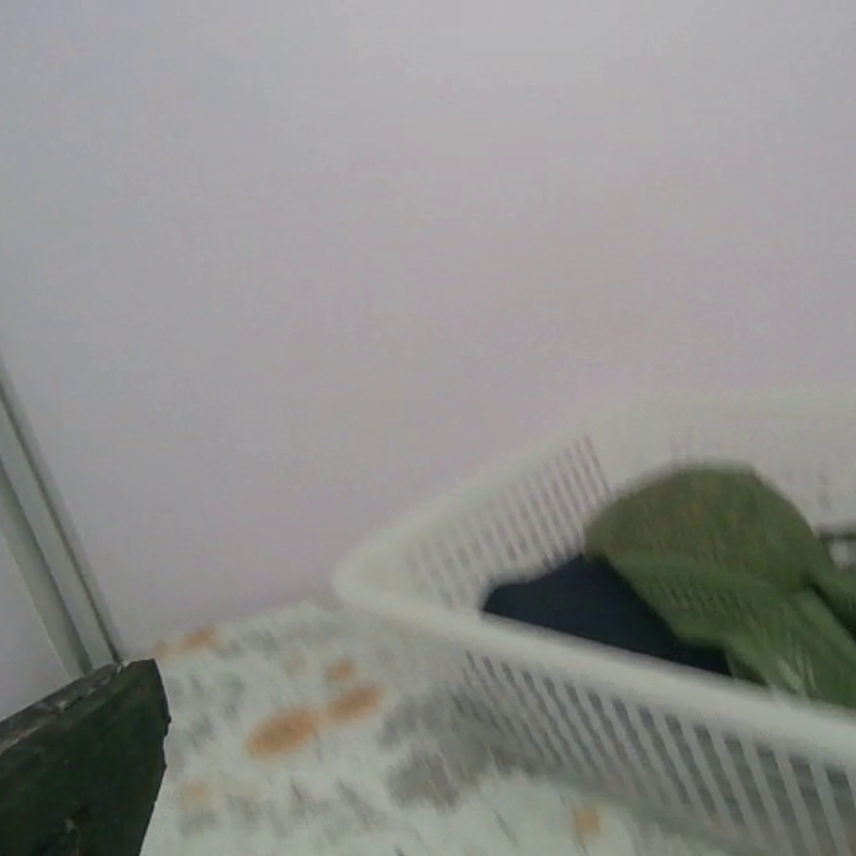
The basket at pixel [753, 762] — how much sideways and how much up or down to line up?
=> right: 7.2 centimetres, then down: 12.2 centimetres
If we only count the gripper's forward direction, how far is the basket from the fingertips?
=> 10.0 centimetres
